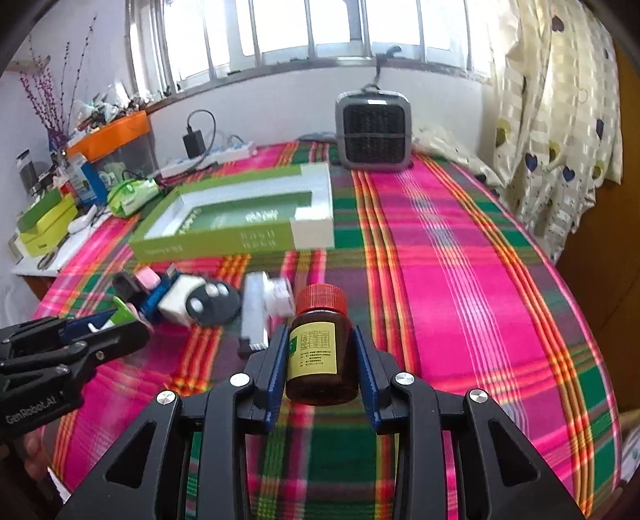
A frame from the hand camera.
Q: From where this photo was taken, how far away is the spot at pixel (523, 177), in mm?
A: 441 millimeters.
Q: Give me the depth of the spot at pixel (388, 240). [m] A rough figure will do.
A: 0.24 meters.
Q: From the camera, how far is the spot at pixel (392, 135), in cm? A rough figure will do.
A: 33 centimeters.
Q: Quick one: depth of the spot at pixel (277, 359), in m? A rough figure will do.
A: 0.09 meters.
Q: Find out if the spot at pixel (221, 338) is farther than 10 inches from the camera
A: No.
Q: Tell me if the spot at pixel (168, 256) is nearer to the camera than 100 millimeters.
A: No.
